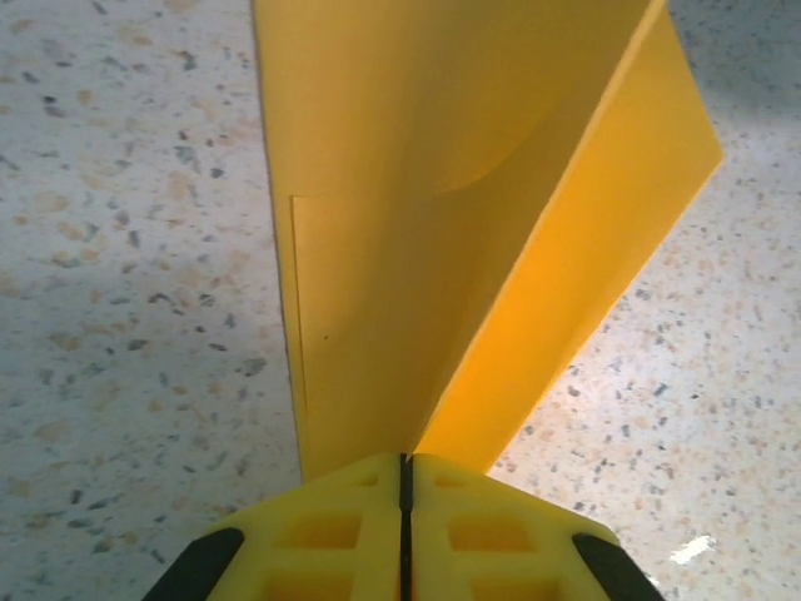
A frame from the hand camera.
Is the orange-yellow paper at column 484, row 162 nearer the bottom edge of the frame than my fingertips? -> no
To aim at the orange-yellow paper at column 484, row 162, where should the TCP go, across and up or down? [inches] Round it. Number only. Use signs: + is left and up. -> [-1, 2]
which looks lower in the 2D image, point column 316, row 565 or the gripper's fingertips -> point column 316, row 565
